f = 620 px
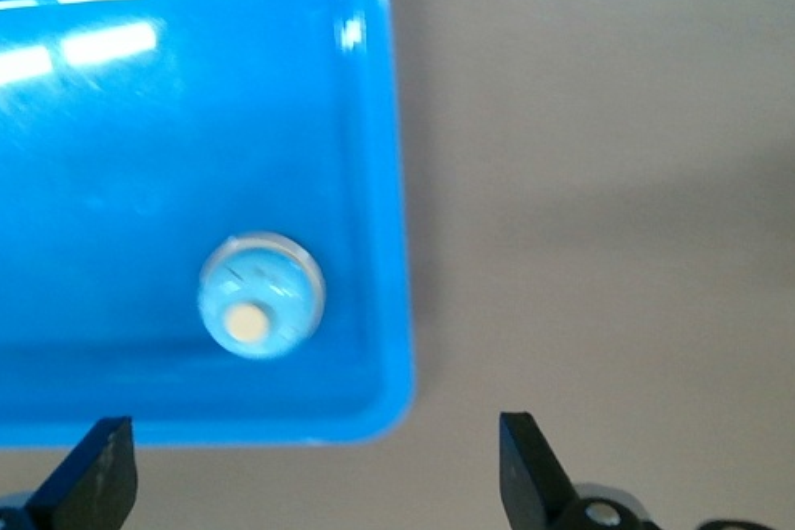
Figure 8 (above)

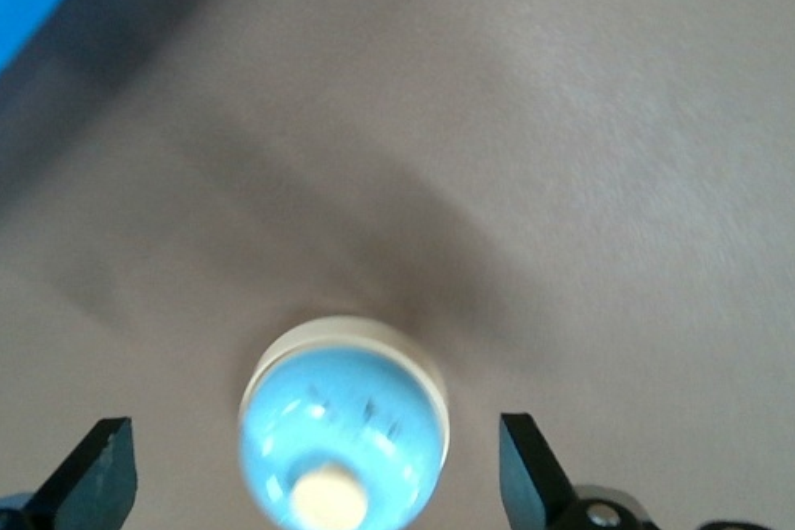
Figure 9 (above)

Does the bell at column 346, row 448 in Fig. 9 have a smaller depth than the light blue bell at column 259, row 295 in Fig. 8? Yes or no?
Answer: Yes
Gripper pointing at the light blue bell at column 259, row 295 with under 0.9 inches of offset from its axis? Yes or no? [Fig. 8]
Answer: No
